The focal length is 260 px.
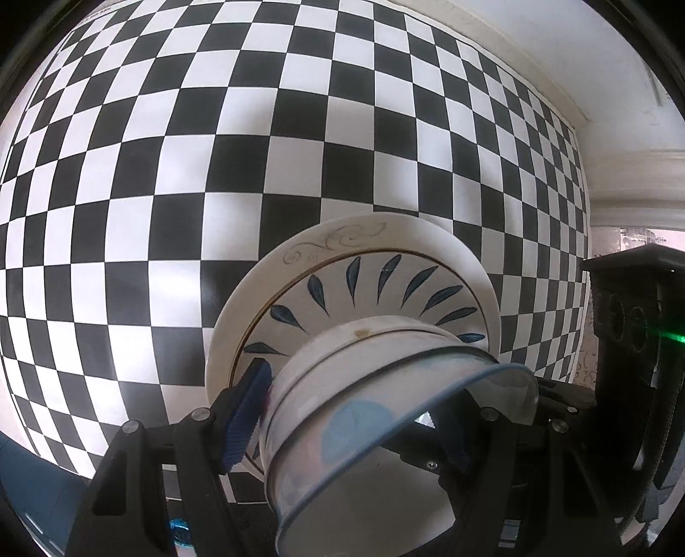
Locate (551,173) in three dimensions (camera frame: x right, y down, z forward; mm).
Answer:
(286, -162, 251)

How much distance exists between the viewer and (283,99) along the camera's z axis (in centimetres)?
14.6

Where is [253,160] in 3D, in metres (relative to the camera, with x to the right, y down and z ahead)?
(-0.058, -0.084, 0.147)

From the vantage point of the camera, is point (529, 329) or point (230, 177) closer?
point (230, 177)

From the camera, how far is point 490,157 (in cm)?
21.1

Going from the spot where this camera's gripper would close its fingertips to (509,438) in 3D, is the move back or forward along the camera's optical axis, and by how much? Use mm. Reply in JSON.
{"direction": "back", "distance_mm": 71}

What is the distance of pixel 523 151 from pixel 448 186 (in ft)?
0.515

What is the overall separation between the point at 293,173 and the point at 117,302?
148 mm

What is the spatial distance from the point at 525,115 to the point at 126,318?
477 mm

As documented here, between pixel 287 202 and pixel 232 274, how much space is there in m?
0.057

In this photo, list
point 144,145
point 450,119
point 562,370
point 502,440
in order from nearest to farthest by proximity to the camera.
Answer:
1. point 502,440
2. point 144,145
3. point 450,119
4. point 562,370

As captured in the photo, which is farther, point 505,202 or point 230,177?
point 505,202

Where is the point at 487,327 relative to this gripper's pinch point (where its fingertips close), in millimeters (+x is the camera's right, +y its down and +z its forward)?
(104, -9, 39)

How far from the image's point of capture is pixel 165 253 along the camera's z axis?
0.441 feet

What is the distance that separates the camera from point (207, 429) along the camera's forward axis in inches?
2.75

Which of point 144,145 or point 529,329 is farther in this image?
point 529,329

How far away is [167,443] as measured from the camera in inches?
2.46

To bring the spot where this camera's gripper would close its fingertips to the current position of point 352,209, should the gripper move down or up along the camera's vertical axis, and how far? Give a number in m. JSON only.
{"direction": "up", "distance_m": 0.089}

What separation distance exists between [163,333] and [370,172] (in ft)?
0.589

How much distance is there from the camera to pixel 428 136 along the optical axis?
0.606ft

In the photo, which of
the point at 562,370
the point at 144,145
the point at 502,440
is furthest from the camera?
the point at 562,370

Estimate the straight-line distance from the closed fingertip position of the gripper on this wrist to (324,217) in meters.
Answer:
0.090

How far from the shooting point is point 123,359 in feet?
0.435

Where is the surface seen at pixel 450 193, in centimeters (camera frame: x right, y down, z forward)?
(8.9, -8.2, 19.7)

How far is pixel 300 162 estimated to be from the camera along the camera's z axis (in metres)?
0.157

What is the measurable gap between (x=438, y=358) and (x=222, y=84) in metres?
0.212

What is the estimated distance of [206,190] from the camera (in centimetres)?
13.9
